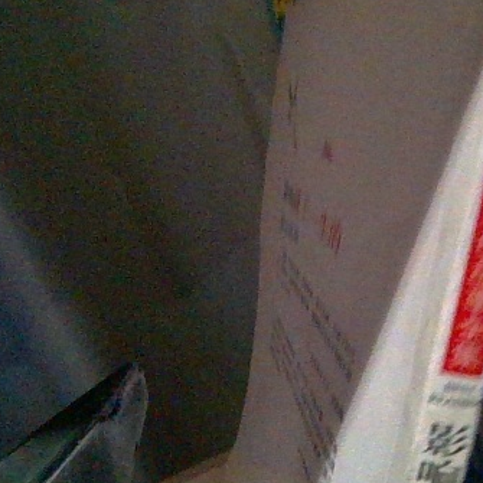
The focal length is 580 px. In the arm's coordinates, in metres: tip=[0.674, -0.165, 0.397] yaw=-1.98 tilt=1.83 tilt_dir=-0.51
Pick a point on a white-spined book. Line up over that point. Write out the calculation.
White-spined book: at (439, 390)
Going straight down, the gripper lands at: (372, 388)
Error right in the image ≈ 0.009 m
Error up in the image ≈ -0.026 m
Image right, in the arm's axes = (cos(yaw), sin(yaw)) = (cos(-1.98), sin(-1.98)) = (-0.398, -0.917)
Image up, in the arm's axes = (-sin(yaw), cos(yaw)) = (0.917, -0.398)
Move = error right × image right + error up × image up = 0.009 × (-0.398, -0.917) + (-0.026) × (0.917, -0.398) = (-0.027, 0.002) m
Goal = tip + move = (0.674, -0.165) + (-0.027, 0.002) = (0.647, -0.163) m
Distance to move = √((-0.027)² + 0.002²) = 0.027 m
Lined up already (within 0.02 m)? 0.027 ≥ 0.02, so no
